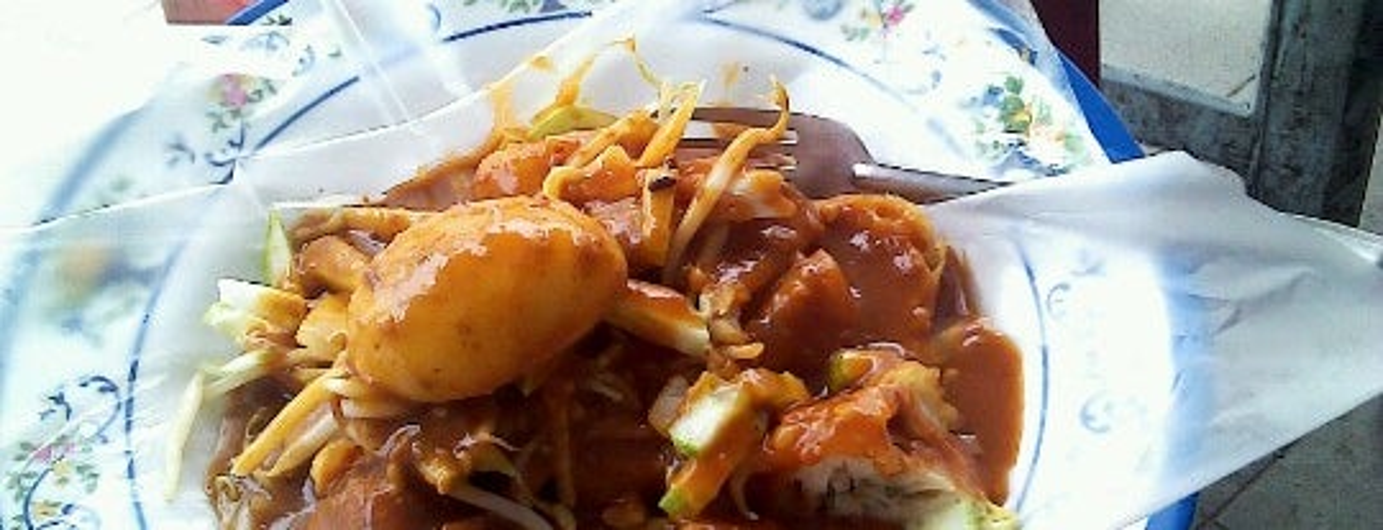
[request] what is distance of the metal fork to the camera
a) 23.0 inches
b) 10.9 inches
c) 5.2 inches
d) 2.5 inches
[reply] a) 23.0 inches
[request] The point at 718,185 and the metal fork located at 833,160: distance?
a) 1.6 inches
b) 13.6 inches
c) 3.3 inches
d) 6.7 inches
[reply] a) 1.6 inches
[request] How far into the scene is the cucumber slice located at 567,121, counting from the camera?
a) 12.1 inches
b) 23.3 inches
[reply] b) 23.3 inches
